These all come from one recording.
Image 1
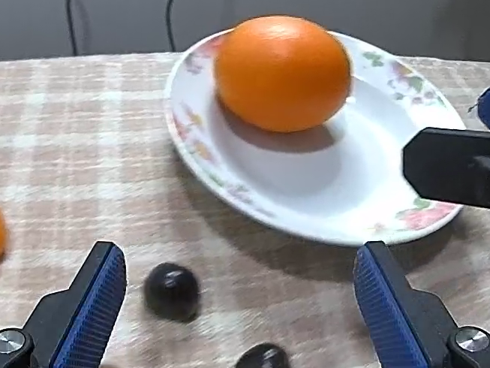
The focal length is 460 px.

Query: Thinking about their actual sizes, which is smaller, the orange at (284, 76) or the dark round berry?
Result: dark round berry
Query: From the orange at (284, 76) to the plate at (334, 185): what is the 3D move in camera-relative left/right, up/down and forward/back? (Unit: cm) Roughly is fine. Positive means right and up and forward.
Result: (+3, -6, +1)
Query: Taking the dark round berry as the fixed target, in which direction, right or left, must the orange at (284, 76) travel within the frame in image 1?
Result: left
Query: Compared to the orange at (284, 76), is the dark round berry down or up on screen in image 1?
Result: down
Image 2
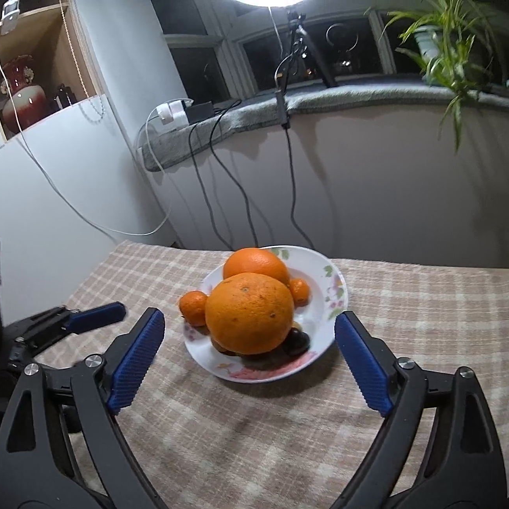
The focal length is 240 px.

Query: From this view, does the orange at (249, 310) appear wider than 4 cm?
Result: yes
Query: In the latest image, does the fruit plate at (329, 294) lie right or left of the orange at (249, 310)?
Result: right
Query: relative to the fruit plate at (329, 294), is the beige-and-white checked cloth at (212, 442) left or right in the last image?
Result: left
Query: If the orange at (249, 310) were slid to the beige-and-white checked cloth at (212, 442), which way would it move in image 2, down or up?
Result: down
